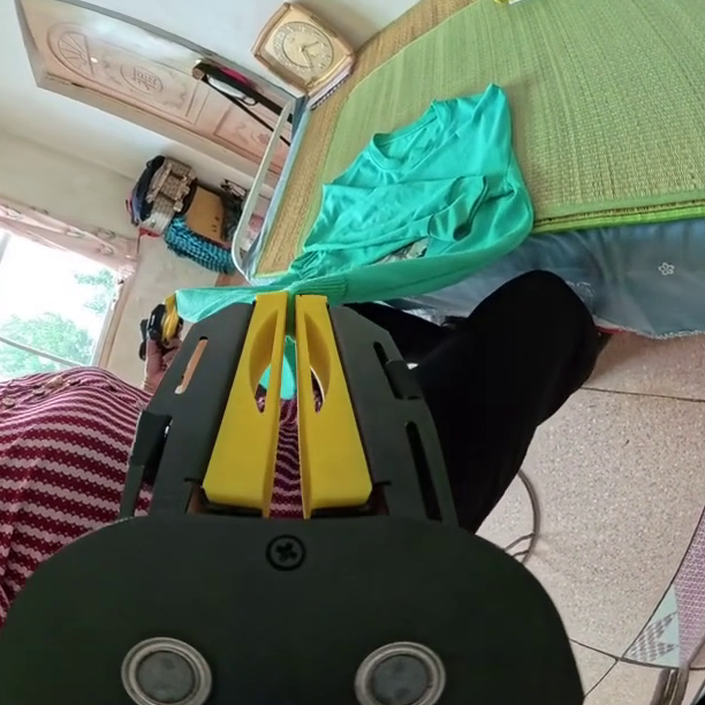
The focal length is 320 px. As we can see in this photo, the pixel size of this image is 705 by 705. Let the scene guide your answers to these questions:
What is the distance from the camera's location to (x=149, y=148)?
174.7cm

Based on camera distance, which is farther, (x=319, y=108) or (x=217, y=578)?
(x=319, y=108)

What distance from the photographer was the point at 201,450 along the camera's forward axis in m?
0.064

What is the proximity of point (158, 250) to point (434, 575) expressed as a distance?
3162mm

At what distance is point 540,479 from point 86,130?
330.1 cm

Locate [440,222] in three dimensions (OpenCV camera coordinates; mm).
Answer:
(143, -194, 471)

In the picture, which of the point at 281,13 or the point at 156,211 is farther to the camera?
the point at 156,211

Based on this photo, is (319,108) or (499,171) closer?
(499,171)

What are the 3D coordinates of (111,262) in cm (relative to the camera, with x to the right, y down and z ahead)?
(-206.5, -73.4, 218.3)

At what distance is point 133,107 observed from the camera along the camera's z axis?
137.6 cm

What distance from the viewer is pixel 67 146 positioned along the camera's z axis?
1682 millimetres

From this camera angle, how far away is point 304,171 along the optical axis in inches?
39.83

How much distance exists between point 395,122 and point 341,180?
0.210 m

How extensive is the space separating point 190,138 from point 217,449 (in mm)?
2421

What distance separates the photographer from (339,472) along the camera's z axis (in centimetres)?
6.8

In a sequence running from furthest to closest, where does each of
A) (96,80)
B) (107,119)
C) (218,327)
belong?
(107,119) > (96,80) > (218,327)

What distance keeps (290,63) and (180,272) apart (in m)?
2.250

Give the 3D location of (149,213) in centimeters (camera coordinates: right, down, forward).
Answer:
(-142.1, -96.2, 182.7)

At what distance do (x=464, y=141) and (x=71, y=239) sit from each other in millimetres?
3001

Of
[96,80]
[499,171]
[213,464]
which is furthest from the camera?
[96,80]

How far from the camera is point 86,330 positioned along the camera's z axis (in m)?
2.350

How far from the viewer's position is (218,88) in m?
1.091

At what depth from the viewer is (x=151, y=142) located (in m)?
1.671
